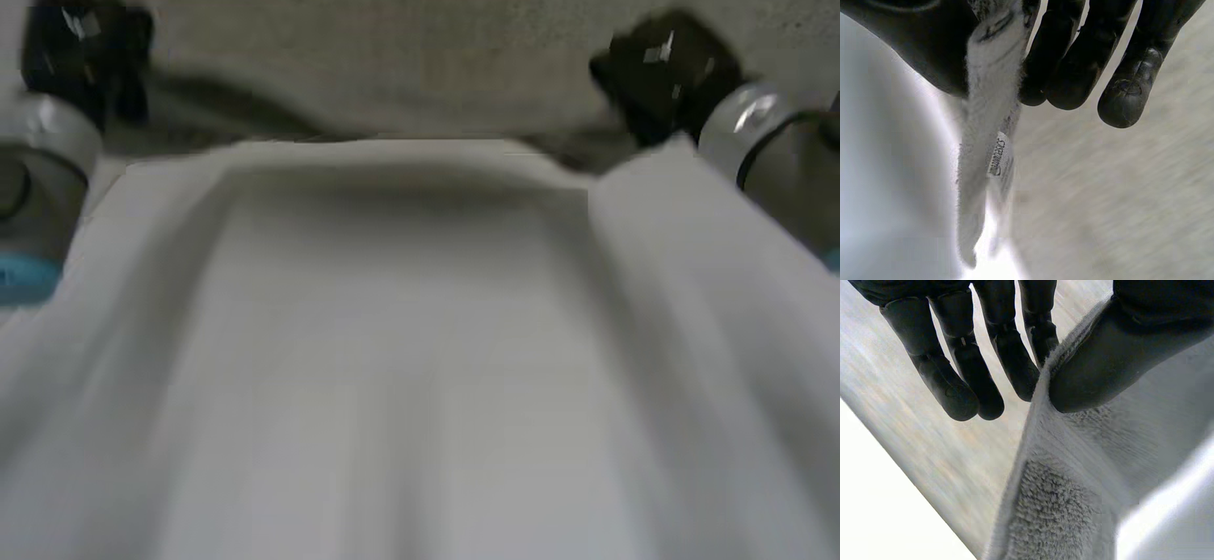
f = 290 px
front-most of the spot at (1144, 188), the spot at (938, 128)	the spot at (1144, 188)
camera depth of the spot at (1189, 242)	19 inches
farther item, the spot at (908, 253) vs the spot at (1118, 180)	the spot at (1118, 180)
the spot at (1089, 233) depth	22 inches
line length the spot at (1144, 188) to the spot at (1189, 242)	4 inches
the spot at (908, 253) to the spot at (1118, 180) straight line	15 inches
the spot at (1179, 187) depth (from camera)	20 inches
